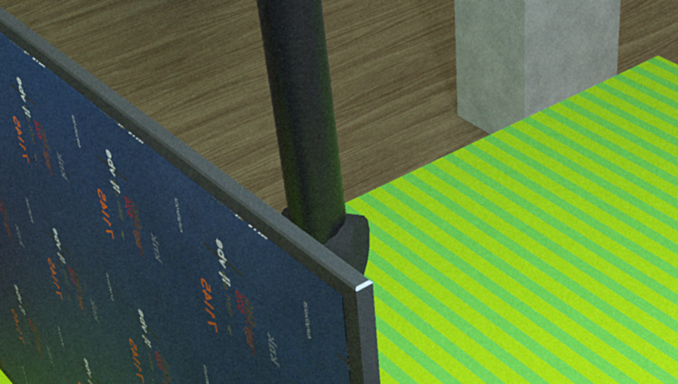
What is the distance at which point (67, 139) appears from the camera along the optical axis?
69.2 cm

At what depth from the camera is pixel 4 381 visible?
1.214 meters

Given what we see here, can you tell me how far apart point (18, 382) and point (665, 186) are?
71.5 cm

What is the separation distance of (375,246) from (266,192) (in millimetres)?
1405

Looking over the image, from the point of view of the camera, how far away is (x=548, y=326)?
4.009 ft

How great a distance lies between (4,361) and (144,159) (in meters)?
0.462

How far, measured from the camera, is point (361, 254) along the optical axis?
1.090m

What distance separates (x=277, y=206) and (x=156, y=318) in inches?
78.73

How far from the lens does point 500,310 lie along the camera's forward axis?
124.6 centimetres

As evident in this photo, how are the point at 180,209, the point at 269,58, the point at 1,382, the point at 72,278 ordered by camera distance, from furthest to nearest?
1. the point at 1,382
2. the point at 269,58
3. the point at 72,278
4. the point at 180,209

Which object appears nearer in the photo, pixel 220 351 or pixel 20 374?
pixel 220 351

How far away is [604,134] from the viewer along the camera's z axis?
1.484 metres

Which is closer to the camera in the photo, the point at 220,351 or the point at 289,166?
the point at 220,351

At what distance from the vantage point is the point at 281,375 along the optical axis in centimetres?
58.4

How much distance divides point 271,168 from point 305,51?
186.0 centimetres

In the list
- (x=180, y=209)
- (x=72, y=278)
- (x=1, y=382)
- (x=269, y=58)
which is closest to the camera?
(x=180, y=209)

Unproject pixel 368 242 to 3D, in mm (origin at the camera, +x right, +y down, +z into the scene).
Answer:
(25, 42, 1106)

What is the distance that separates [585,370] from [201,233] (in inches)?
25.75

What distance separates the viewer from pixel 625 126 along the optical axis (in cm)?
149.6

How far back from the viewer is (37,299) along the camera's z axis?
86.7 centimetres

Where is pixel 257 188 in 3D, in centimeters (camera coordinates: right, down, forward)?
(-16.8, -0.7, 274.9)

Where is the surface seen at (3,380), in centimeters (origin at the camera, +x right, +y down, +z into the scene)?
(-30.7, 17.2, 121.5)
